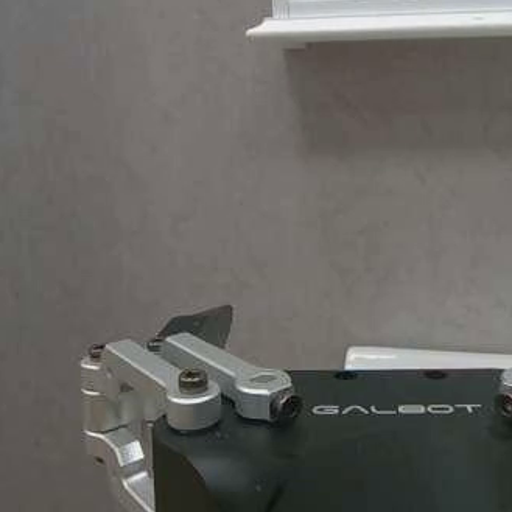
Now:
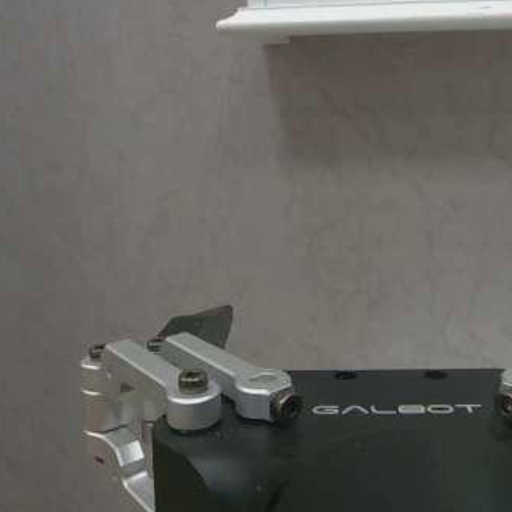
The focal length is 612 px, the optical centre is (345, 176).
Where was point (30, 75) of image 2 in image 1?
[71, 76]
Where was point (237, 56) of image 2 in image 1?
[259, 60]
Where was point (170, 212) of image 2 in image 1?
[198, 199]
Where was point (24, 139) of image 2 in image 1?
[65, 134]
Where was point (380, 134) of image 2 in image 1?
[387, 129]
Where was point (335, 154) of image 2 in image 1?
[347, 147]
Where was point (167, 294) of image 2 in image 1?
[194, 274]
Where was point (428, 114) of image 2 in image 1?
[430, 111]
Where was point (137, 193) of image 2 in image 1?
[168, 182]
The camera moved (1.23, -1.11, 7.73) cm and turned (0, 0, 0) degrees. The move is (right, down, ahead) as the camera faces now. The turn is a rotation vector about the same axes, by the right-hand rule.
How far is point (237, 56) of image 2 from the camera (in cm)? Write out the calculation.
Same point in image 1: (259, 60)
Lens distortion: small
Without the rotation = (259, 60) rotated by (0, 0, 0) degrees = (259, 60)
Shift in x = 259 − 237 = 22 px
Pixels from centre = 259 − 345 = -86 px
Depth = (focal length × move right − pixels from centre × move ahead) ÷ shift = (612 × 1.23 − (-86) × 7.73) ÷ 22 = (752.76 − (-664.78)) ÷ 22 = 1417.54 ÷ 22 = 64.4 cm
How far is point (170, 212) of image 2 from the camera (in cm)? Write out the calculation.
Same point in image 1: (198, 199)
Lens distortion: small
Without the rotation = (198, 199) rotated by (0, 0, 0) degrees = (198, 199)
Shift in x = 198 − 170 = 28 px
Pixels from centre = 198 − 345 = -147 px
Depth = (focal length × move right − pixels from centre × move ahead) ÷ shift = (612 × 1.23 − (-147) × 7.73) ÷ 28 = (752.76 − (-1136.31)) ÷ 28 = 1889.07 ÷ 28 = 67.5 cm
